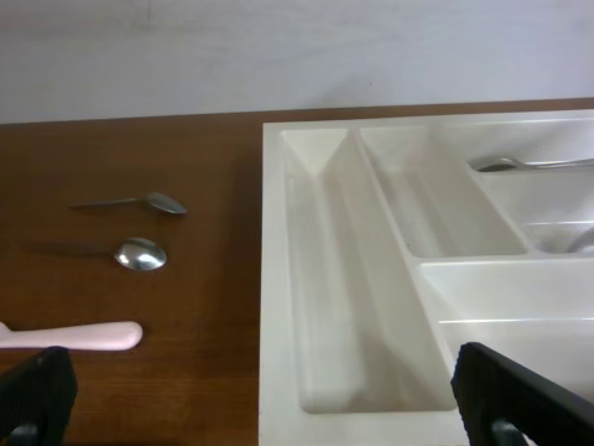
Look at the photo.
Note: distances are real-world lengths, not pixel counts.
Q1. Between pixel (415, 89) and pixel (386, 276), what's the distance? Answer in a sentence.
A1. The real-world distance between pixel (415, 89) and pixel (386, 276) is approximately 15.1 inches.

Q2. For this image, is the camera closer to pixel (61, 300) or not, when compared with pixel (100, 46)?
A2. yes

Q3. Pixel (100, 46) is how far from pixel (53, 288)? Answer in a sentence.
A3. The distance separating pixel (53, 288) and pixel (100, 46) is roughly 14.1 inches.

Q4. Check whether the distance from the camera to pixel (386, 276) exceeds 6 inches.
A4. yes

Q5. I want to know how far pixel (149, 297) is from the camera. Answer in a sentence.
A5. Pixel (149, 297) sits 11.7 inches from the camera.

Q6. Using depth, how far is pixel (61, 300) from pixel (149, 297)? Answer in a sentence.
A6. distance from pixel (61, 300) to pixel (149, 297) is roughly 2.7 inches

